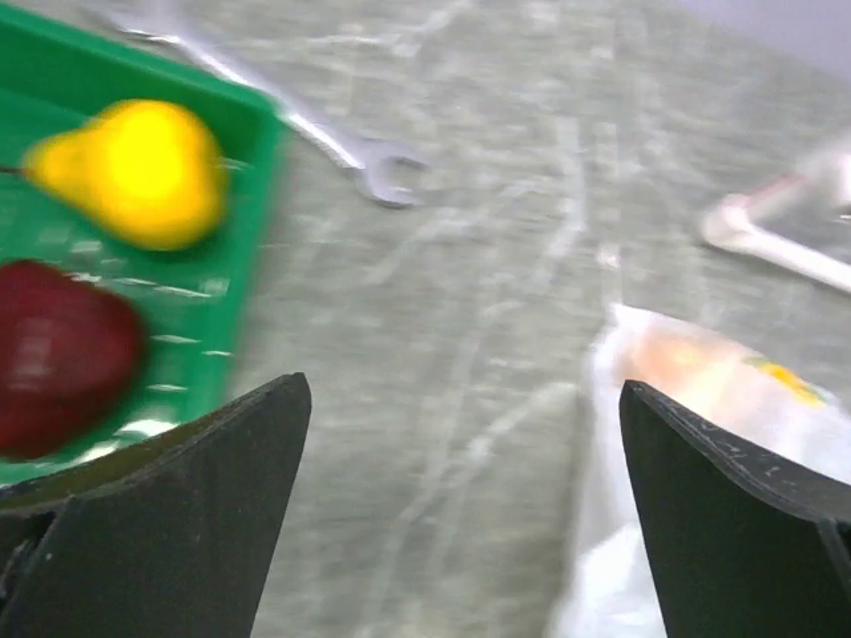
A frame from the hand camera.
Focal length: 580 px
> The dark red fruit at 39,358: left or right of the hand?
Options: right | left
left
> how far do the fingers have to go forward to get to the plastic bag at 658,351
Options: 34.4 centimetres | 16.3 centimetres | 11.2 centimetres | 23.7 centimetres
16.3 centimetres
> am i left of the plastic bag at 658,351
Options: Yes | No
Yes
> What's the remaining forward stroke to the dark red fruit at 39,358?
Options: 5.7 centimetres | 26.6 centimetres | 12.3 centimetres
5.7 centimetres
